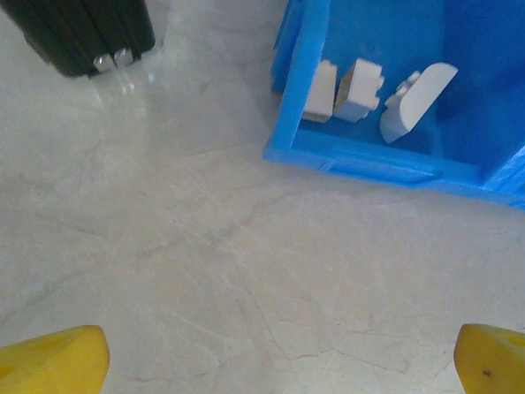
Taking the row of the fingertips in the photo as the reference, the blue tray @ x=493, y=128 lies above it.
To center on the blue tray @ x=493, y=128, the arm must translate right.
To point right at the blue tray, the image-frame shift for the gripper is up.
